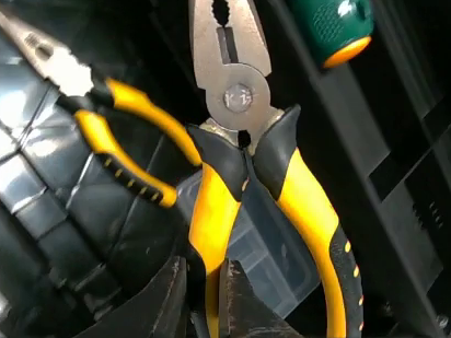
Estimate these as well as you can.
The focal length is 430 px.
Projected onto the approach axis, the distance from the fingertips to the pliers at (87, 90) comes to 15.0 cm.
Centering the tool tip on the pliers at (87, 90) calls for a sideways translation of 7.9 cm to the left.
